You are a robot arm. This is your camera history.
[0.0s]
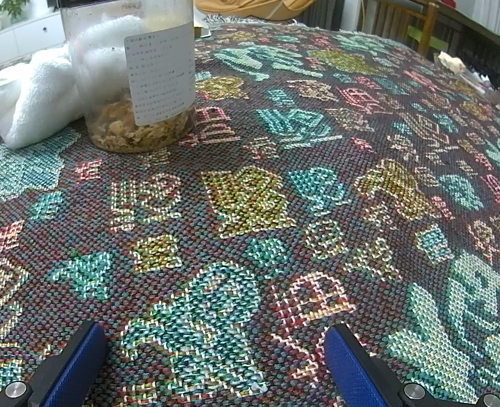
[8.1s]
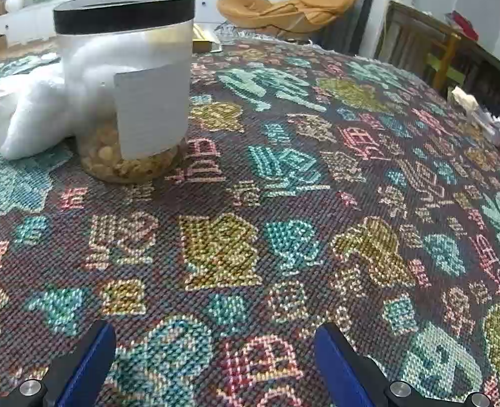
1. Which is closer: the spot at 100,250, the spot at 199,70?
The spot at 100,250.
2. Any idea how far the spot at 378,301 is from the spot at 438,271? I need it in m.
0.072m.
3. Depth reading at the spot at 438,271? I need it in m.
0.194m.
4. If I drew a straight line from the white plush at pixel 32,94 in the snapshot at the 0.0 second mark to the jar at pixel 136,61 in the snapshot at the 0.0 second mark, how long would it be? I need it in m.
0.089m.
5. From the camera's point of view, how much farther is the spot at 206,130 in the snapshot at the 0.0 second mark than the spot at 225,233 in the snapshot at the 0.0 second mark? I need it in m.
0.069m.
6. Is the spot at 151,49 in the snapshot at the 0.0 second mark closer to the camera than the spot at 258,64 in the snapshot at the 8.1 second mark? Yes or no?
Yes.
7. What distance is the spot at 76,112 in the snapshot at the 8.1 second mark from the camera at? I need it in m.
0.166m.
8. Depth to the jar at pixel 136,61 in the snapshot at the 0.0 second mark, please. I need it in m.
0.154m.
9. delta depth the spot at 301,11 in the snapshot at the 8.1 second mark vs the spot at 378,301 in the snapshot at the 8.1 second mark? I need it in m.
1.389m.
